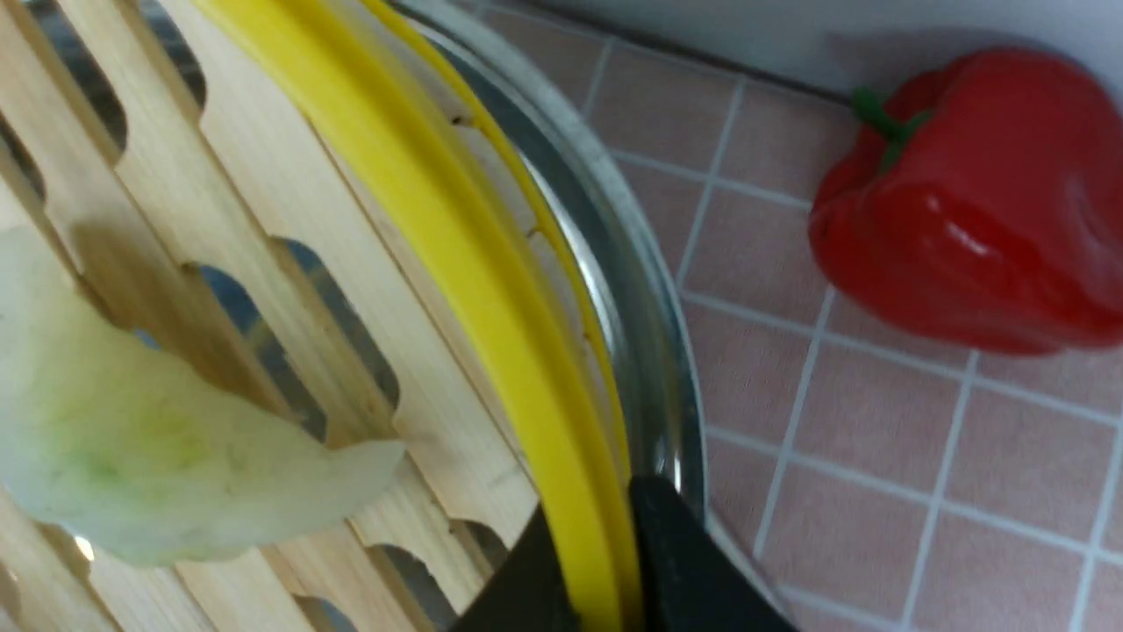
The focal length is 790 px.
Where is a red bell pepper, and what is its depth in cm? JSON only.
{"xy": [965, 233], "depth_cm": 19.4}
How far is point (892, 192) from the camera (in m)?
0.205
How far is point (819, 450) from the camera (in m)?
0.249
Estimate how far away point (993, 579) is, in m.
0.240
